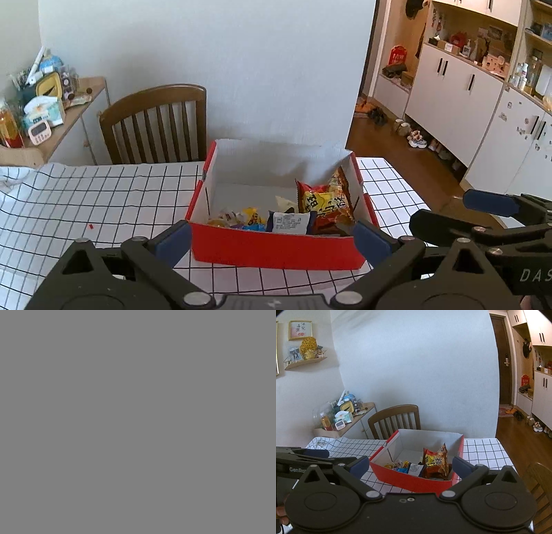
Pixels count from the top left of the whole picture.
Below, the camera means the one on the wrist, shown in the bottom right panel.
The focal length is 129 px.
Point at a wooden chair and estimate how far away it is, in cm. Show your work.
Pixel: (395, 420)
Edge pixels: (370, 428), (419, 414)
Size in pixels = sqrt((419 - 370)^2 + (428 - 414)^2) = 51 px
Actual size ≈ 43.7 cm
Depth = focal length * actual size / size in pixels = 129 * 43.7 / 51 = 110.5 cm
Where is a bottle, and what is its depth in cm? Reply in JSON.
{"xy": [325, 420], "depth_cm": 81.1}
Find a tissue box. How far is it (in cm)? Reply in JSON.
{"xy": [344, 417], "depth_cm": 94.5}
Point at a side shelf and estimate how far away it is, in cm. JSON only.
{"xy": [359, 417], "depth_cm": 107.4}
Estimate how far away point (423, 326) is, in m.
0.83
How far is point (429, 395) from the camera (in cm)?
115.6
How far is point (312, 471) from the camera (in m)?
0.07
